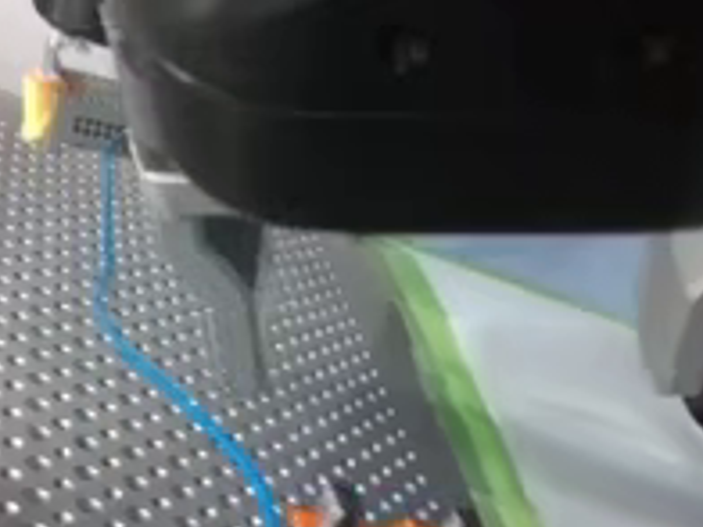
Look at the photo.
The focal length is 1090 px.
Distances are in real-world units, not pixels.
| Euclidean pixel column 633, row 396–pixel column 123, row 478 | 48.2 cm |
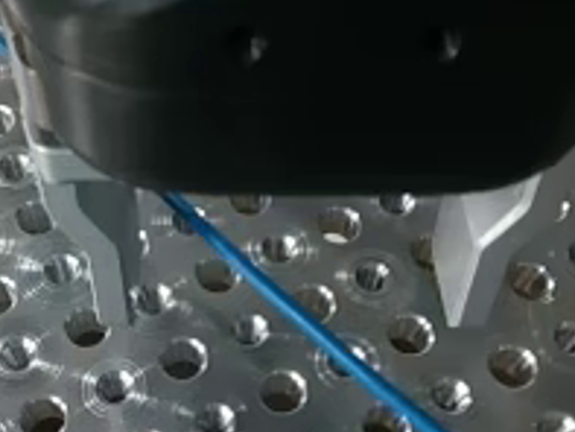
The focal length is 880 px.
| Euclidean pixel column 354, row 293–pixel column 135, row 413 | 5.0 cm |
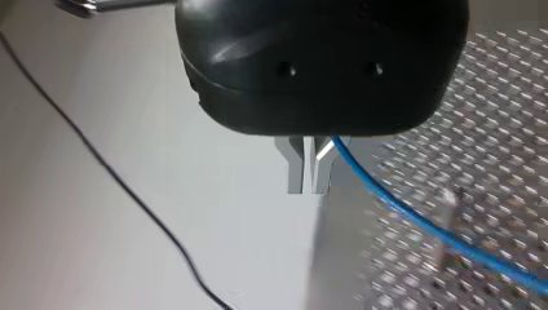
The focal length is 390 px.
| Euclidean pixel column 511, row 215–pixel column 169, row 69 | 45.1 cm |
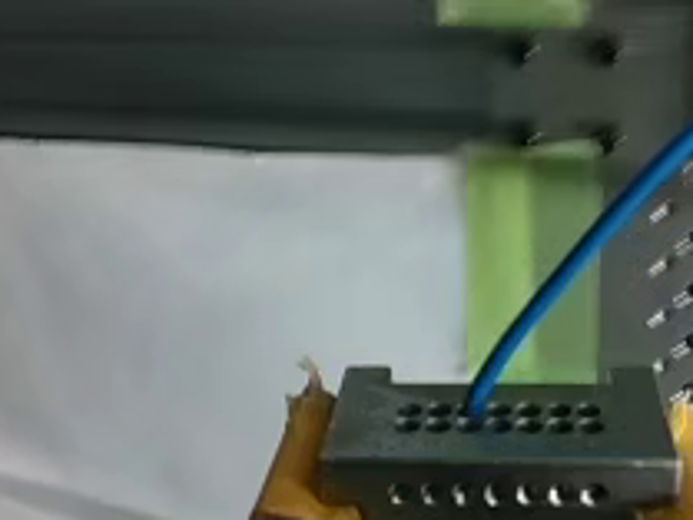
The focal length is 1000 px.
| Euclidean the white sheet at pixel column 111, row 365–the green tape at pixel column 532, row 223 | 21.4 cm |
